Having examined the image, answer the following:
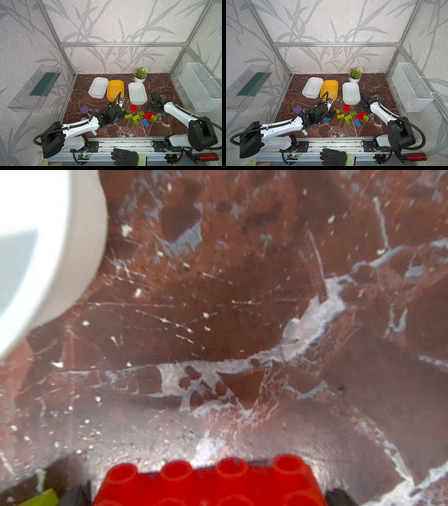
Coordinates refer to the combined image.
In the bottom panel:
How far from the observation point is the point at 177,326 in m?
0.142

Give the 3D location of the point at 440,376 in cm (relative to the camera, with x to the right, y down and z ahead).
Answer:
(8.9, 1.4, 14.8)

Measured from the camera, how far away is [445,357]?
0.147 meters

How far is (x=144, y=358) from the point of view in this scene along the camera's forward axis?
0.472 ft

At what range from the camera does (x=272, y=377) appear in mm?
146

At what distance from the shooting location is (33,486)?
0.151m

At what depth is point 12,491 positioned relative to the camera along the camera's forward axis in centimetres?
15.1

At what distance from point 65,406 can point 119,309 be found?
0.152ft

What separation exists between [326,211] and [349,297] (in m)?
0.034

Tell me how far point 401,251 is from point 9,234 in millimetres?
161

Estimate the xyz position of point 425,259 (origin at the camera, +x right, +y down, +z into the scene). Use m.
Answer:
(0.081, -0.030, 0.141)

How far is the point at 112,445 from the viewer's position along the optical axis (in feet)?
0.489

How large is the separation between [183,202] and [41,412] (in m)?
0.104

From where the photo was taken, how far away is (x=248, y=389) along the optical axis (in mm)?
147

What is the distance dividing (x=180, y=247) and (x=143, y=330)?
0.119ft

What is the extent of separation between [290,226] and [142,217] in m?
0.061

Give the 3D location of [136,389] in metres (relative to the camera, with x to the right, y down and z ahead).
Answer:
(-0.038, 0.020, 0.146)

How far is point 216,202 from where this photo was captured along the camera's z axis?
0.442 feet
